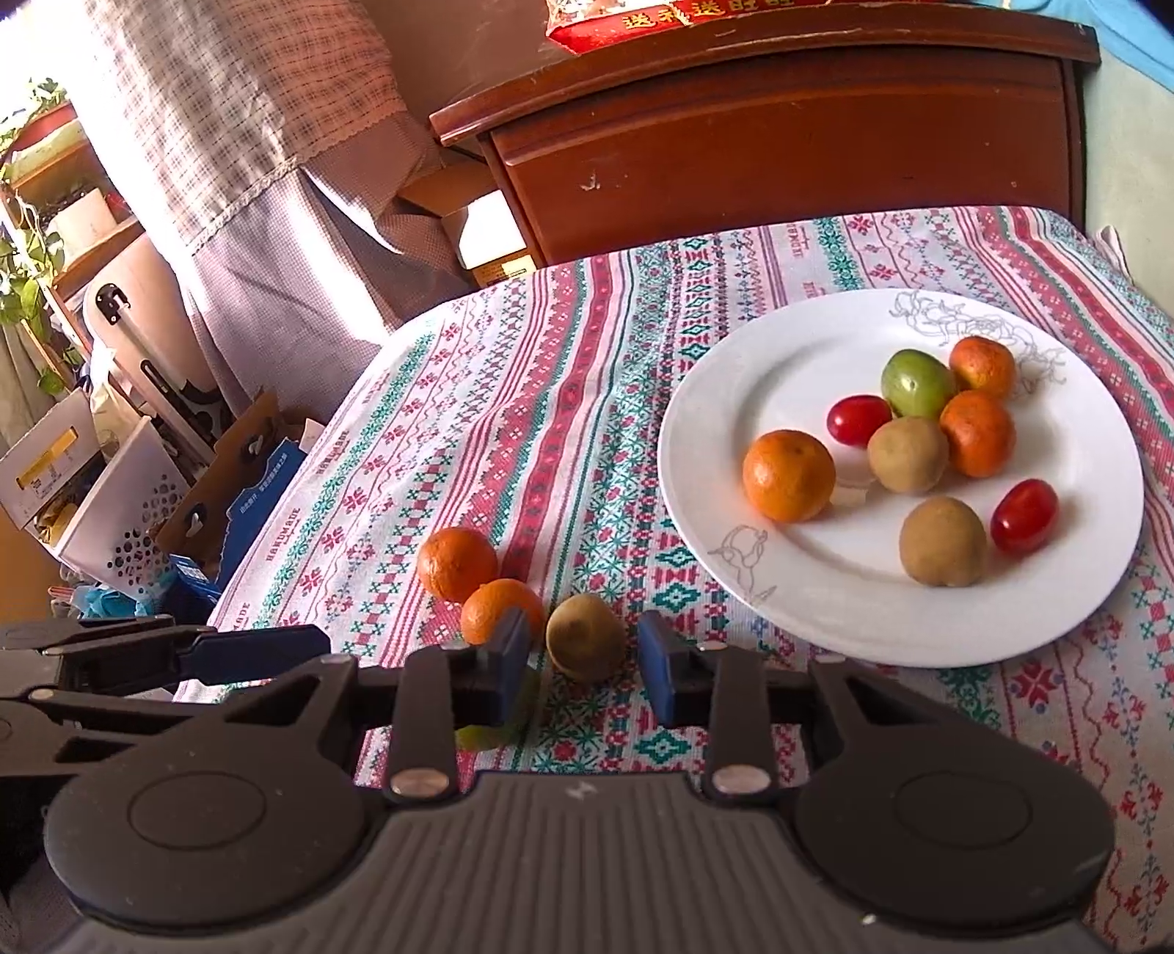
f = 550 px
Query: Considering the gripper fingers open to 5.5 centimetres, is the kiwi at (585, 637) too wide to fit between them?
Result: No
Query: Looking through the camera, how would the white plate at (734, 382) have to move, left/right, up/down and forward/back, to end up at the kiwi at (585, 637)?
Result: Left: 6.9 centimetres, down: 9.5 centimetres, back: 7.2 centimetres
